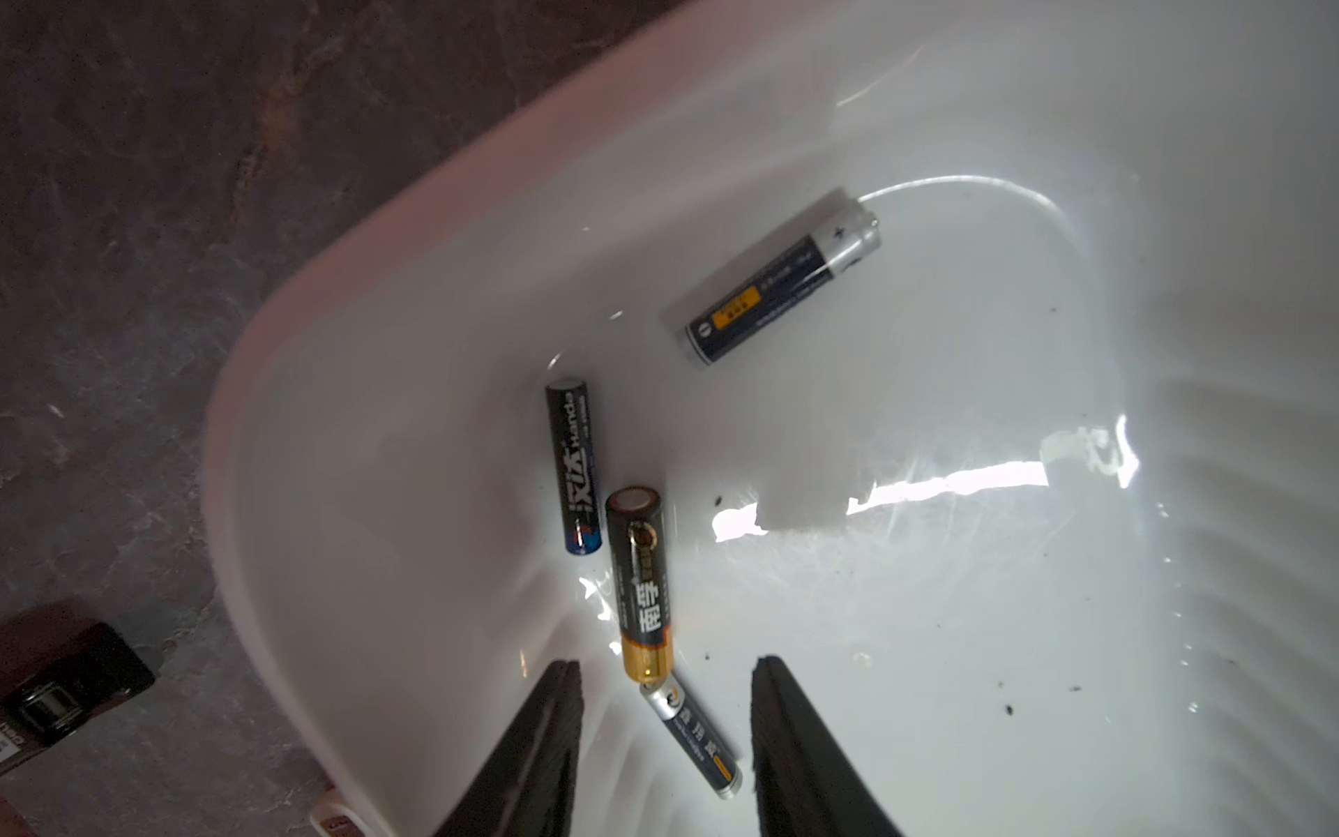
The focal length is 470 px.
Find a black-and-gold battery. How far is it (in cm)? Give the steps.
Location: (634, 503)
Edge pixels: (631, 487), (653, 683)
Span in pixels = sqrt((653 - 631)^2 + (683 - 487)^2) = 197 px
Actual span ≈ 5.2 cm
Depth = focal length * actual span / span in pixels = 470 * 5.2 / 197 = 12.4 cm
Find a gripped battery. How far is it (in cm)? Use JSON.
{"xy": [676, 707], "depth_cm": 13.5}
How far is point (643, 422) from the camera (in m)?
0.12
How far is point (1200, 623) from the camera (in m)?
0.10
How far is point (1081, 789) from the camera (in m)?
0.12
